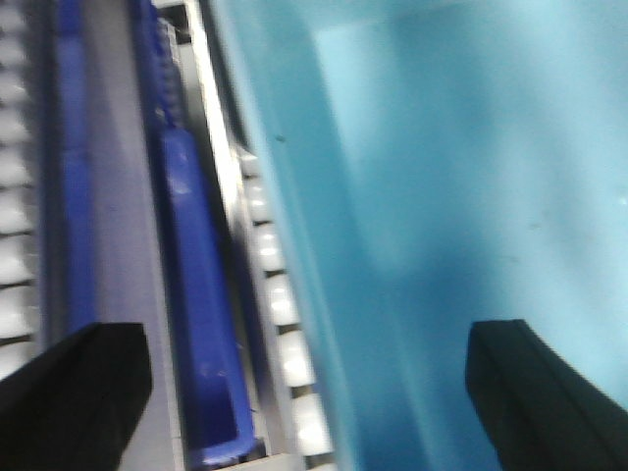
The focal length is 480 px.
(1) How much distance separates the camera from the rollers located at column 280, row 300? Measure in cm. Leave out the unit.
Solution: 26.6
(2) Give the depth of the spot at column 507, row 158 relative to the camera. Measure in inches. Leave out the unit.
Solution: 9.3
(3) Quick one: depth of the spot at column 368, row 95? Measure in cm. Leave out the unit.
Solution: 24.4
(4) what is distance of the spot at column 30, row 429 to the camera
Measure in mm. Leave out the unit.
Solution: 79
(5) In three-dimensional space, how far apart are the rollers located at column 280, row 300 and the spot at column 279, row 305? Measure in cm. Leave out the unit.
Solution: 0.3
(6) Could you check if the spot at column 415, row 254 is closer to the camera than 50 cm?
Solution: Yes
